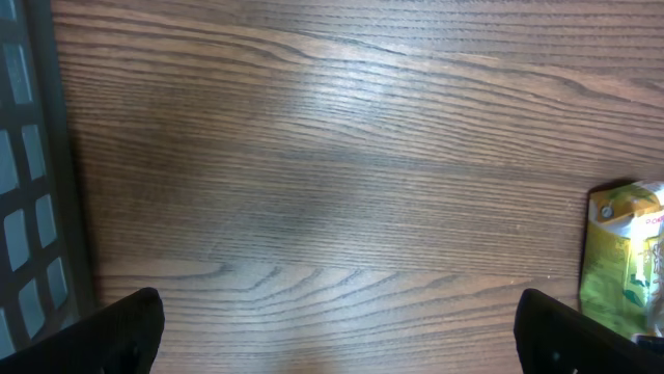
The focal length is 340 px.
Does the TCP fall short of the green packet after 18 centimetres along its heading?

Nope

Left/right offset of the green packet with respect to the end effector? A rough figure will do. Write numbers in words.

Right twenty-two centimetres

